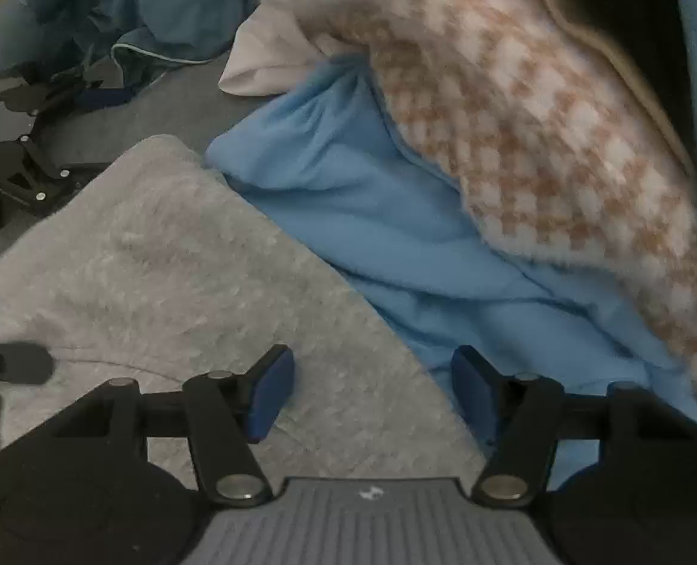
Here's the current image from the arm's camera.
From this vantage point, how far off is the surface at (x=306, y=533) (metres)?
Approx. 0.049 m
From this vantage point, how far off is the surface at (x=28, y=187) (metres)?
Approx. 0.275 m
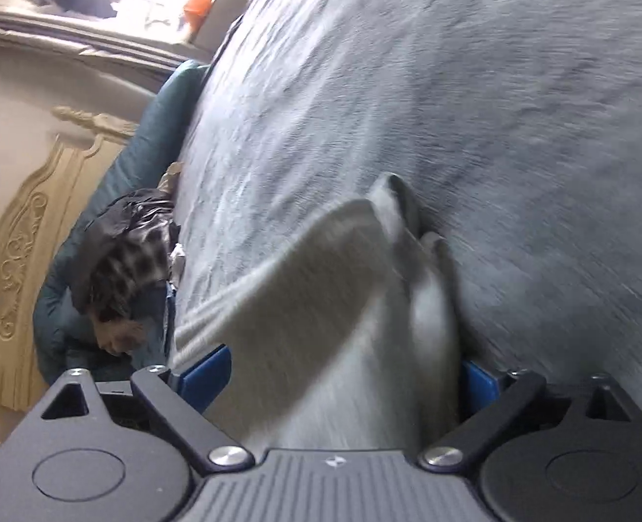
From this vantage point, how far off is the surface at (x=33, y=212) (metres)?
Approx. 1.383 m
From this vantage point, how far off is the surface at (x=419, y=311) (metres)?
Approx. 0.114 m
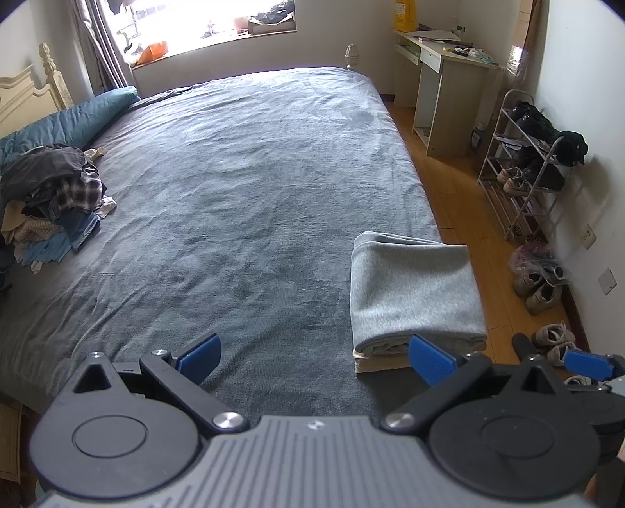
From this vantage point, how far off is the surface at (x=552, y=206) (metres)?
Approx. 1.061 m
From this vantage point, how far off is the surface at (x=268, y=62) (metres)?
Approx. 1.826 m
